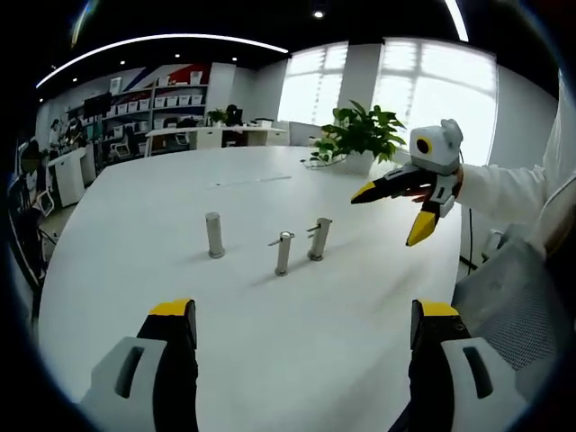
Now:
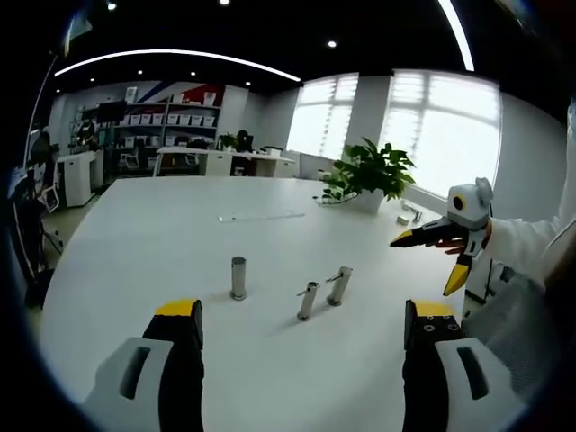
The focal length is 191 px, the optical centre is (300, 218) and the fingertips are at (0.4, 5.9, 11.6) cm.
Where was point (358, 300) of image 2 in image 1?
[341, 254]
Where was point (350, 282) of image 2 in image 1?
[330, 235]
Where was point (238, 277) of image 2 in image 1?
[213, 235]
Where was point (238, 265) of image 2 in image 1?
[212, 223]
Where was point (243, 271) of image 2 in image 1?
[218, 228]
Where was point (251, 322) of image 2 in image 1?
[228, 278]
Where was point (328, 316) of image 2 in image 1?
[308, 270]
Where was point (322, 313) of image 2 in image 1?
[302, 268]
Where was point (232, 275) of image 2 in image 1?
[208, 234]
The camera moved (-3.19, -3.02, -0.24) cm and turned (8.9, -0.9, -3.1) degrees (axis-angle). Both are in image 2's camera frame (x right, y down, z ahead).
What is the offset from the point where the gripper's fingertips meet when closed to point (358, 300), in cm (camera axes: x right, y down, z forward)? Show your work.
In image 1: (341, 254)
Lens distortion: too large to triangulate
Depth by eye ≈ 30.3 cm
Right of the camera ≈ 10.3 cm
Down from the camera ≈ 14.5 cm
Offset = (right, down, depth) - fingertips = (10.3, 14.5, 30.3) - (0.4, 5.9, 11.6) = (9.9, 8.6, 18.7) cm
Between the fingers? no
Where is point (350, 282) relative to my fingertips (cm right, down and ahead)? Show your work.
In image 1: (330, 235)
Lens distortion: too large to triangulate
Depth by eye ≈ 35.2 cm
Right of the camera ≈ 9.9 cm
Down from the camera ≈ 12.7 cm
Offset = (right, down, depth) - fingertips = (9.9, 12.7, 35.2) - (0.4, 5.9, 11.6) = (9.5, 6.8, 23.6) cm
Between the fingers? no
